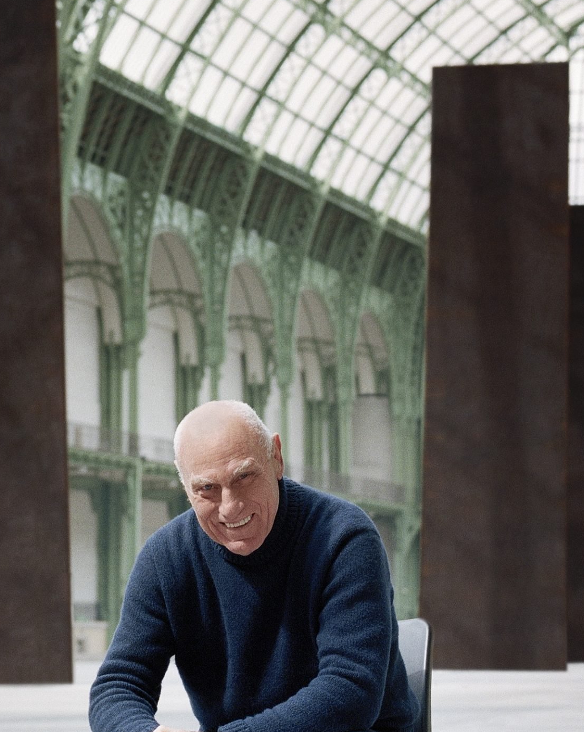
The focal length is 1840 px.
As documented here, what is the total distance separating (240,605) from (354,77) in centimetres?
4395

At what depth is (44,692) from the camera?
60.3 feet

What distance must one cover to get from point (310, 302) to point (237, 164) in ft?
31.2

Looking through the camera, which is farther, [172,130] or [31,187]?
[172,130]

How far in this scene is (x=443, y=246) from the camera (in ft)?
70.3

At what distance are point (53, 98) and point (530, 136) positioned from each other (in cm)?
719

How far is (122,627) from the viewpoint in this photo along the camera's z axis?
3.72 m

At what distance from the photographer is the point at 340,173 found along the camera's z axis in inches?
1929

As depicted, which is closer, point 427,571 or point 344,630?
point 344,630

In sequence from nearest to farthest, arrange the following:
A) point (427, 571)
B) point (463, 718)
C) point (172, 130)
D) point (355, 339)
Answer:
1. point (463, 718)
2. point (427, 571)
3. point (172, 130)
4. point (355, 339)

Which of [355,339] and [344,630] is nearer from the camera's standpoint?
[344,630]

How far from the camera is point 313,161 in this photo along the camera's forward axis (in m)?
46.6

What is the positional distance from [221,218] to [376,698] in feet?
133

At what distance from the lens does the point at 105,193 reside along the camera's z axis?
39571mm

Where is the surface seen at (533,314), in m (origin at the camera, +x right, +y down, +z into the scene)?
(2.77, -0.59, 21.15)

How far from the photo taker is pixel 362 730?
11.4 feet

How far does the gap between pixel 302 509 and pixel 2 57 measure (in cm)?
1343

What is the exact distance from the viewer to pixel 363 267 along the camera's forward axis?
166 feet

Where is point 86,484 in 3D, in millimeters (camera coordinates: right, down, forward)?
(-4724, 2720, 42256)

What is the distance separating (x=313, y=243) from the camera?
162 feet

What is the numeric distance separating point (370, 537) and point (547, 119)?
727 inches

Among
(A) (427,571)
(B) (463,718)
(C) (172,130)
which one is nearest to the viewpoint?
(B) (463,718)

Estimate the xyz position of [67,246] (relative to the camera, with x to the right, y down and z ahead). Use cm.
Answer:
(-496, -263, 4107)
